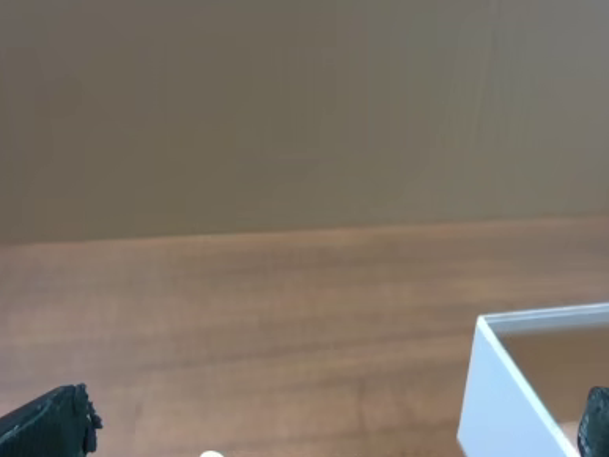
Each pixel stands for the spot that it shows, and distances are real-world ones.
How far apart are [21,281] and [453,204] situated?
0.51 m

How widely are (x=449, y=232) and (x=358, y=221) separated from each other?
11.6cm

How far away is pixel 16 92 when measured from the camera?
1.805 ft

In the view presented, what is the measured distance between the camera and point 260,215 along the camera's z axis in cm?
63.6

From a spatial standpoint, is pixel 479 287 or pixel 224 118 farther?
pixel 224 118

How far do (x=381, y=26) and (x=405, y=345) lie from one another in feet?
1.10

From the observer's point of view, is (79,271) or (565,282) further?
(79,271)

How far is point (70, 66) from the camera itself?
542mm

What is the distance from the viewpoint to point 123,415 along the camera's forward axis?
1.241 feet

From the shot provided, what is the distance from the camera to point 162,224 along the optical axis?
0.63 meters

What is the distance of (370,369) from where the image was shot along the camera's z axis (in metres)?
0.42

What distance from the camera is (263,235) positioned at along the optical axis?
2.085 feet

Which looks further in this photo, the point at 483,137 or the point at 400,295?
the point at 483,137

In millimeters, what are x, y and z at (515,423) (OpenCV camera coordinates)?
(112, 103, 263)

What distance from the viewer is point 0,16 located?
51.7cm

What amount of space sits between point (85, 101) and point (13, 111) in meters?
0.08

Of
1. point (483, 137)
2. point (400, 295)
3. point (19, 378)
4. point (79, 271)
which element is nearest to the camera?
point (19, 378)

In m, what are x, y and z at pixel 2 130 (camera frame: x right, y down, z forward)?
(-0.322, -0.105, 0.566)

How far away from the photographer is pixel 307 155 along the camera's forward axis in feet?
1.99

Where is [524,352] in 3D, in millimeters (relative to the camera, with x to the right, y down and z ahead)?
(142, 79, 318)

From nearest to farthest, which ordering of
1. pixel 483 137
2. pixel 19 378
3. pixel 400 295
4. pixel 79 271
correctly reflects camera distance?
pixel 19 378 → pixel 400 295 → pixel 79 271 → pixel 483 137

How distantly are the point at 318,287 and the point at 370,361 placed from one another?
123mm

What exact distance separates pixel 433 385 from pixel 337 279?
6.83 inches
